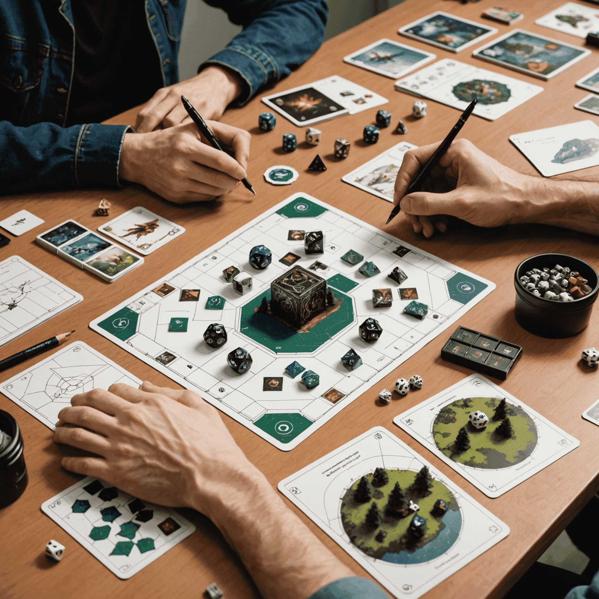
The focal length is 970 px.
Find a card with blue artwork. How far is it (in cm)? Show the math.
Position in the image: (532, 53)
Edges: (475, 50), (585, 57)
Apparent span = √((585 − 475)² + (57 − 50)²) = 110 px
True span ≈ 11.7 cm
Depth = focal length × true span / apparent span = 970 × 11.7 / 110 = 103.2 cm
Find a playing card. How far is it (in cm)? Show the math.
Position in the image: (468, 88)
Edges: (396, 81), (539, 93)
Apparent span = √((539 − 396)² + (93 − 81)²) = 144 px
True span ≈ 14.5 cm
Depth = focal length × true span / apparent span = 970 × 14.5 / 144 = 97.7 cm
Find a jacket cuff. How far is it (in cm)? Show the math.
Position in the image: (99, 155)
Edges: (89, 187), (108, 124)
Apparent span = √((108 − 89)² + (187 − 124)²) = 66 px
True span ≈ 5.8 cm
Depth = focal length × true span / apparent span = 970 × 5.8 / 66 = 85.2 cm
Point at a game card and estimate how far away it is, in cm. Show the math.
Position in the image: (486, 433)
Edges: (400, 414), (564, 455)
Apparent span = √((564 − 400)² + (455 − 414)²) = 169 px
True span ≈ 11.7 cm
Depth = focal length × true span / apparent span = 970 × 11.7 / 169 = 67.2 cm
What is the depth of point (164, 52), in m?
1.034
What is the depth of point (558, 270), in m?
0.737
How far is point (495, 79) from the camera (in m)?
0.990
